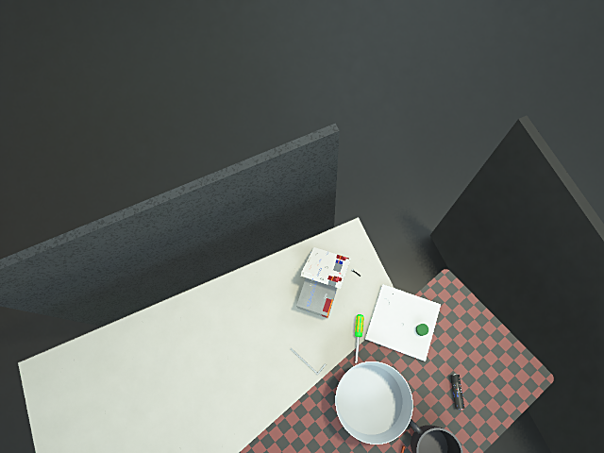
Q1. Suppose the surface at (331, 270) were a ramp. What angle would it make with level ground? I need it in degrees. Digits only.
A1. 42

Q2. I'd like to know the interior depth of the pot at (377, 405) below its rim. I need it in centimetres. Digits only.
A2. 8.4

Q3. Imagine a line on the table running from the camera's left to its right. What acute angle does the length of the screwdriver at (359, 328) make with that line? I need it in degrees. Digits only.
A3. 82

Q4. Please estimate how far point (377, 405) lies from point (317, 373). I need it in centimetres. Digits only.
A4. 13.6

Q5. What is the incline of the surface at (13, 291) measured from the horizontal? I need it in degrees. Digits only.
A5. 90

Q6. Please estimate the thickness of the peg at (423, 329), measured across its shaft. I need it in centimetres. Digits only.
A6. 2.4

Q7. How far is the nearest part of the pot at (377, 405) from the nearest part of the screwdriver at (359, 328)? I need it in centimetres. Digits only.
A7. 0.6

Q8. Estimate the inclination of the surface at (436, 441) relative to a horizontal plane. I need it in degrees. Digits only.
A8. 0

